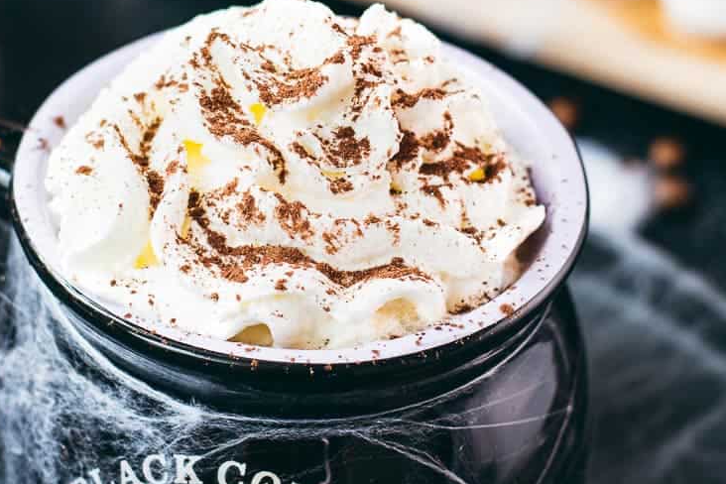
**Please estimate the real-world length of the ceramic mug rim @ (x=454, y=330), taking its longest visible dimension. (Unit: metres) Tell me briefly.**
About 0.094 m, I think.

**Guess how far the ceramic mug rim @ (x=454, y=330) is from the lens. (Unit: metres) Tell me briefly.**
Depth: 0.361 m.

